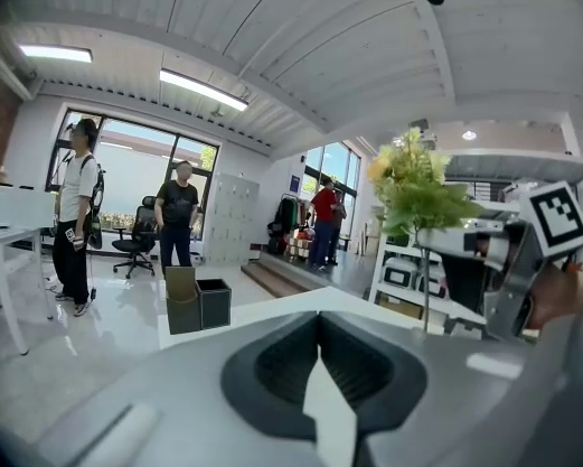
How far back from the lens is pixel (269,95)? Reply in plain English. The depth of pixel (269,95) is 1.82 meters.
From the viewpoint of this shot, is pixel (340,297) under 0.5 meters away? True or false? false
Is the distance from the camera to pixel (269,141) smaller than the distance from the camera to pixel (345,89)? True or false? false
